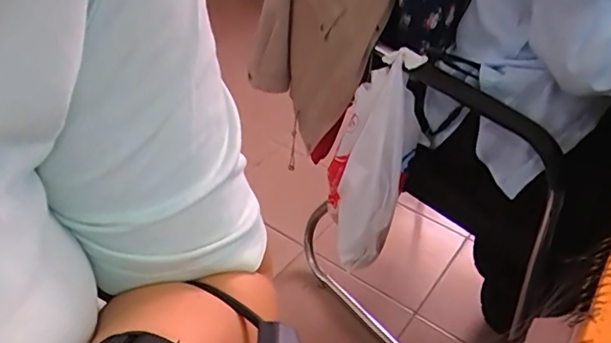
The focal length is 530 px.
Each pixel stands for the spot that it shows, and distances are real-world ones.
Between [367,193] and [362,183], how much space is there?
20 mm

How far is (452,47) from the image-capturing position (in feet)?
3.493

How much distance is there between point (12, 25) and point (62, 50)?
15mm

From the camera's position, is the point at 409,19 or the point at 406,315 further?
the point at 406,315

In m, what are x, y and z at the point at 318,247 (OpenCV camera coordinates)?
(0.034, 0.195, 1.353)

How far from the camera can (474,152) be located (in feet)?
2.920

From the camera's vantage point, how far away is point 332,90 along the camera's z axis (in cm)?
101.2

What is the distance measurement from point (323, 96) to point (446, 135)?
247 millimetres

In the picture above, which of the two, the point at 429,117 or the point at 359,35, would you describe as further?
the point at 429,117

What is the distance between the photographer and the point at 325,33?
3.126ft

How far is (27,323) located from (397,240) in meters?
1.612

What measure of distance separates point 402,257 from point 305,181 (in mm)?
577

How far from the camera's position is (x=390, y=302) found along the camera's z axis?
134.4 cm

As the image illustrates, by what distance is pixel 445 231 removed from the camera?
5.377ft

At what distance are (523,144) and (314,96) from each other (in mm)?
412

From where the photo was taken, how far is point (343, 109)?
3.406ft

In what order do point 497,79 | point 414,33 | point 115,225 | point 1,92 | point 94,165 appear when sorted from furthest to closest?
1. point 414,33
2. point 497,79
3. point 115,225
4. point 94,165
5. point 1,92

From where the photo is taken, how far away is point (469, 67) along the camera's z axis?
0.881m

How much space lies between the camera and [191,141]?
22.9 centimetres

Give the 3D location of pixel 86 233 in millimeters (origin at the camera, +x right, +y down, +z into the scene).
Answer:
(-98, 28, 237)

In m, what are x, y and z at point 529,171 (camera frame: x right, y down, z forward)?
(0.350, -0.001, 0.822)

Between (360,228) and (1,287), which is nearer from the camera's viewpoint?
(1,287)

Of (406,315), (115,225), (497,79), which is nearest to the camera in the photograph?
(115,225)
